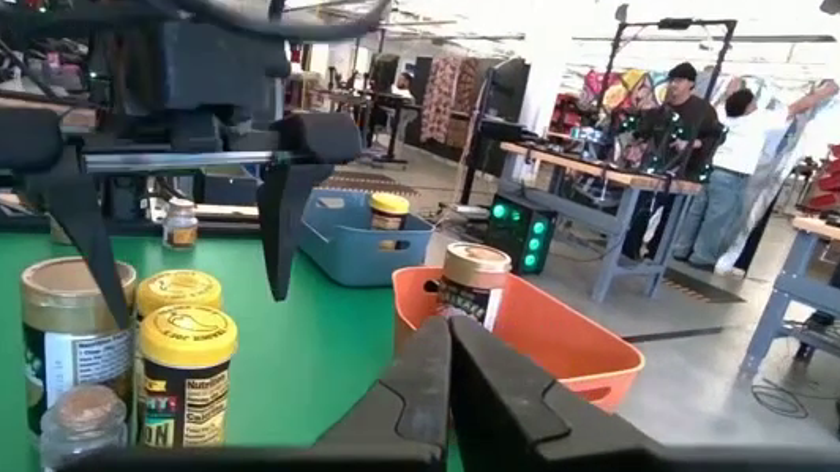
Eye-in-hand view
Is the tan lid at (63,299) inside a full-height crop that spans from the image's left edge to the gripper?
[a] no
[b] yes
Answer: b
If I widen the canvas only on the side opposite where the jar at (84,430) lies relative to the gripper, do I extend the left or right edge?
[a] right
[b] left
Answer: a
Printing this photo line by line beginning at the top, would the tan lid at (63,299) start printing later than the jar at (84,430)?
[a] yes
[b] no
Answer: b
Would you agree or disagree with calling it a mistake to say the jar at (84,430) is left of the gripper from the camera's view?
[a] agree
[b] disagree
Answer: b
